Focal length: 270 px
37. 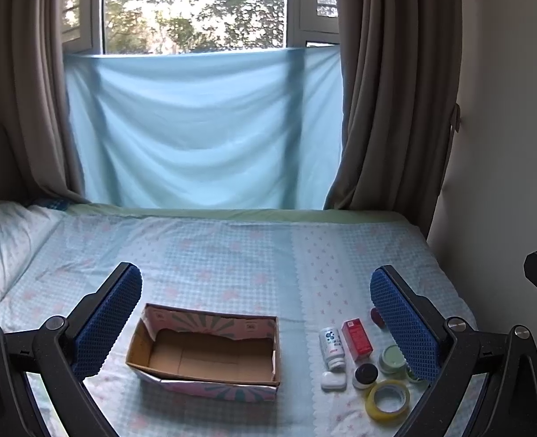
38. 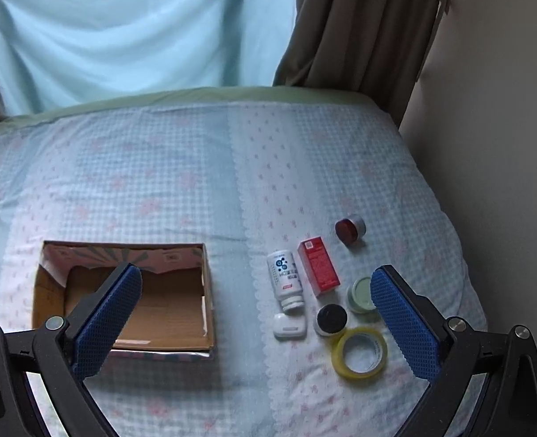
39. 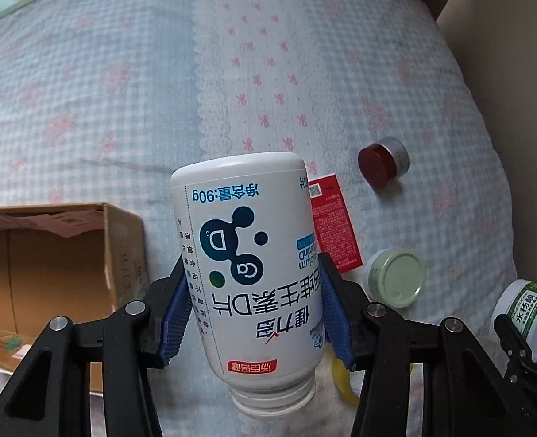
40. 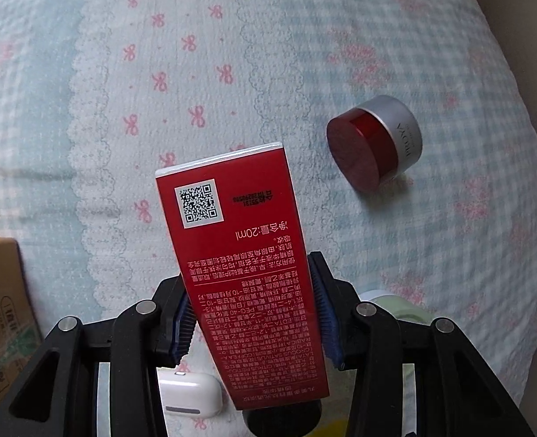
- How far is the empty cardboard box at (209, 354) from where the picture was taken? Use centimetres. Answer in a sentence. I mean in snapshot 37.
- Relative to the camera, the empty cardboard box at (209, 354) sits at a depth of 59.1 cm.
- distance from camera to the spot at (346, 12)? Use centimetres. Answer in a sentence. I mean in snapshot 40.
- The spot at (346, 12) lies at roughly 17.8 cm from the camera.
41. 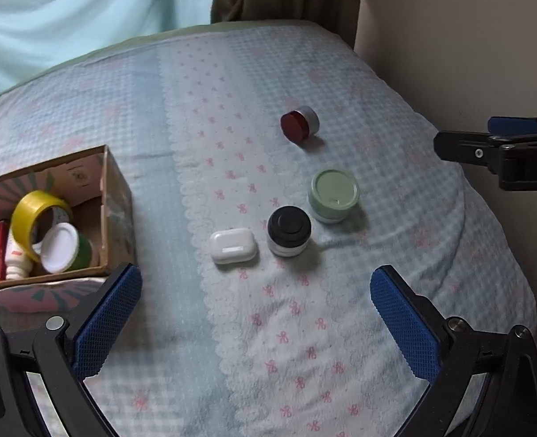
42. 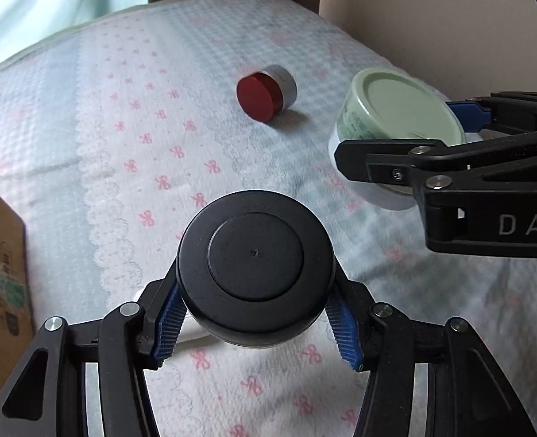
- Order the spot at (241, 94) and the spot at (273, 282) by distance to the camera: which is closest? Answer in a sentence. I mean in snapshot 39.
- Of the spot at (241, 94) and the spot at (273, 282), the one in front from the camera's view is the spot at (273, 282).
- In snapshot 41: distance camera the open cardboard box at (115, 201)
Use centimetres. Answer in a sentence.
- In camera coordinates, the open cardboard box at (115, 201) has a depth of 29.2 cm.
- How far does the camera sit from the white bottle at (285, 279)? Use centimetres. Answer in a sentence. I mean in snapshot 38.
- The camera is separated from the white bottle at (285, 279) by 46.6 cm.
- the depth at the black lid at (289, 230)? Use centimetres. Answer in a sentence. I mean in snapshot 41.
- The range from the camera to the black lid at (289, 230) is 31.8 cm.
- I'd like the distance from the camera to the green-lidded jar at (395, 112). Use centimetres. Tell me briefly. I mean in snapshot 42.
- The green-lidded jar at (395, 112) sits 11.4 cm from the camera.
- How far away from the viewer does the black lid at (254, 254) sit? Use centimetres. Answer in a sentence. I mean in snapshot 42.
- Judging by eye, the black lid at (254, 254) is 8.3 cm from the camera.
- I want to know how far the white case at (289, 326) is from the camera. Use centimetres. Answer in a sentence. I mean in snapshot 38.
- In camera coordinates, the white case at (289, 326) has a depth of 45.2 cm.
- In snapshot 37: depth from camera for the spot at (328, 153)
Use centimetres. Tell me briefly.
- The spot at (328, 153) is at a depth of 119.4 cm.
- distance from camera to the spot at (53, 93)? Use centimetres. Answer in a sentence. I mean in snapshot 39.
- The camera sees the spot at (53, 93) at a depth of 27.6 cm.
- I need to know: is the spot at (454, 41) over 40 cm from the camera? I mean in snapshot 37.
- yes
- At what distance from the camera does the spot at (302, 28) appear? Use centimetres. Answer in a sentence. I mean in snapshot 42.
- From the lens, the spot at (302, 28) is about 40.6 cm away.
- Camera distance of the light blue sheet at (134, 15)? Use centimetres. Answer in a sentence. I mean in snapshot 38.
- The depth at the light blue sheet at (134, 15) is 64.3 cm.
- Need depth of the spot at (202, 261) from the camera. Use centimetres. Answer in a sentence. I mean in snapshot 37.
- The distance between the lens and the spot at (202, 261) is 85.0 cm.
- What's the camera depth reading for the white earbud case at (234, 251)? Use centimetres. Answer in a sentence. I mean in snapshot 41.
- The white earbud case at (234, 251) is at a depth of 33.2 cm.
